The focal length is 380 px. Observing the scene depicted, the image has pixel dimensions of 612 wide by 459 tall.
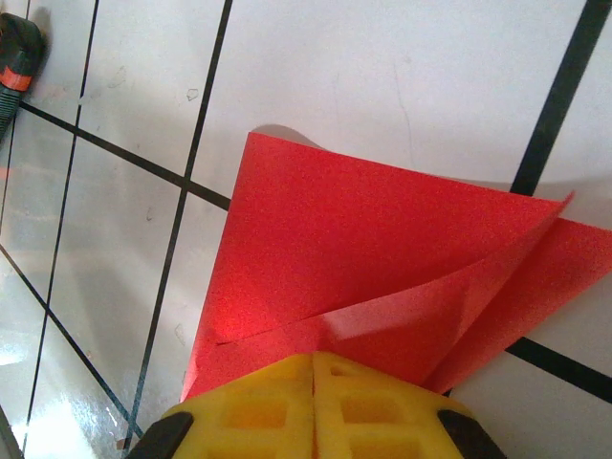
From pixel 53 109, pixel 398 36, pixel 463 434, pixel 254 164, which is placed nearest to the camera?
pixel 463 434

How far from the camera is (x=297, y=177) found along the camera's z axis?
0.098 m

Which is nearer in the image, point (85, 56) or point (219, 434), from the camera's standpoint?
point (219, 434)

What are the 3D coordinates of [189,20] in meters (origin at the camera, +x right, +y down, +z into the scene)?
(-0.041, -0.075, 0.132)

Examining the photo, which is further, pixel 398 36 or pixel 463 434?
pixel 398 36

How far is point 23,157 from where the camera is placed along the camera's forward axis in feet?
0.776

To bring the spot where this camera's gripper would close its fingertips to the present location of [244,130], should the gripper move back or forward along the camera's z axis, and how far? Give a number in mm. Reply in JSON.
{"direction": "forward", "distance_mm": 21}

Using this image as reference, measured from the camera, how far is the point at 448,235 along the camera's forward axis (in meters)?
0.075

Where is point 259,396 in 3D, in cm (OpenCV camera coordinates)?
(-0.9, 3.0, 7.0)

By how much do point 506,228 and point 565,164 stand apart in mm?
14

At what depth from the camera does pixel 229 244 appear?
0.114 meters

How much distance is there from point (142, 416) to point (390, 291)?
0.120 m

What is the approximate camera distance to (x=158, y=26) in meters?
0.144

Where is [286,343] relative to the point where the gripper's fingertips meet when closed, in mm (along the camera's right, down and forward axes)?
(-7, -5, 6)

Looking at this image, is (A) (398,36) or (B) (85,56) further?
(B) (85,56)

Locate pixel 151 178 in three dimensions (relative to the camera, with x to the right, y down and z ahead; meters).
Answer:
(-0.059, -0.021, 0.145)

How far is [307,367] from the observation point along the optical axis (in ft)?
0.263

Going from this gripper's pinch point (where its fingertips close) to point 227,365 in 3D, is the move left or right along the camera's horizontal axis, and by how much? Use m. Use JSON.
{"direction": "left", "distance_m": 0.026}

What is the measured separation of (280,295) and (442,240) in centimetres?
4.5

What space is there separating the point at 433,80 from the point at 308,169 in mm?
35

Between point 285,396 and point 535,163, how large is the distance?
0.062 metres

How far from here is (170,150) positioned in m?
0.137

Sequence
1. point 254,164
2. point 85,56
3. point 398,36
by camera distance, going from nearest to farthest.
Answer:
1. point 398,36
2. point 254,164
3. point 85,56

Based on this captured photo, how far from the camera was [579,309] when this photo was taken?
6.4cm

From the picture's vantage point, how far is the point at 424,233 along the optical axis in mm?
78

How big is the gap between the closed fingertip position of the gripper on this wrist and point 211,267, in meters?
0.050
